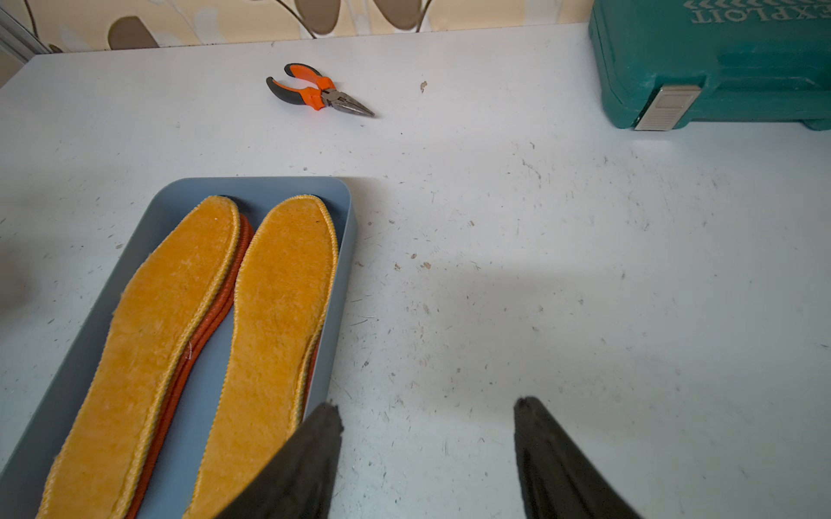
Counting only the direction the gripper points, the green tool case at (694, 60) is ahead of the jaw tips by 0.237 meters.
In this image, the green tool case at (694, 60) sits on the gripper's right.
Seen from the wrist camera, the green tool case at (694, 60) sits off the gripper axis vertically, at 0.116 meters up.
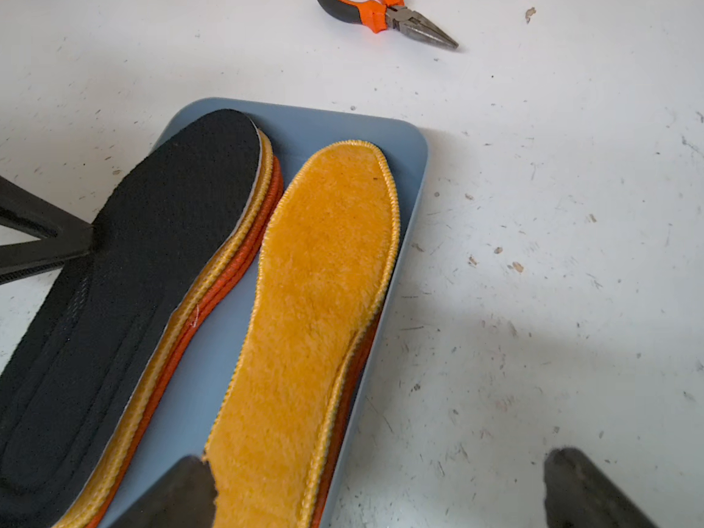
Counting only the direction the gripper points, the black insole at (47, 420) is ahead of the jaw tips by 0.084 meters.
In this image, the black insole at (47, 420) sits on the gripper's left.
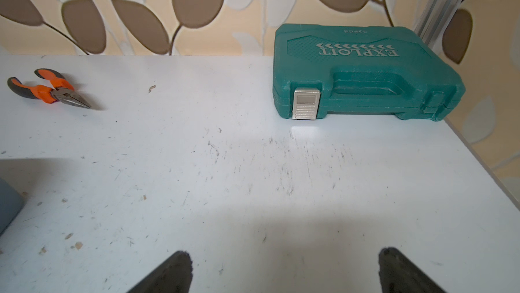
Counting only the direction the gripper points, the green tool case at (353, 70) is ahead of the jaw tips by 0.219 meters.
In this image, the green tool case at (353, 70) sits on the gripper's right.
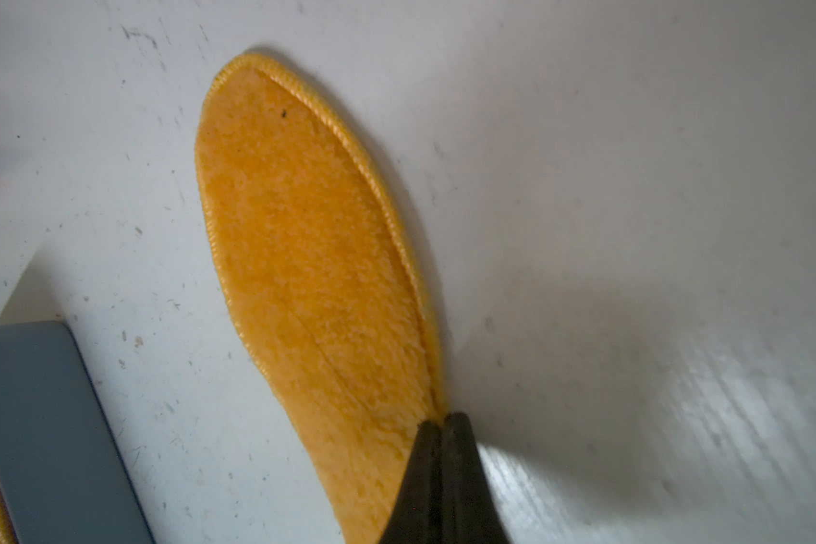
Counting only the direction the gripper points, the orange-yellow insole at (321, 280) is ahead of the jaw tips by 0.024 meters.
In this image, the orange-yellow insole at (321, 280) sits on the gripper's left.
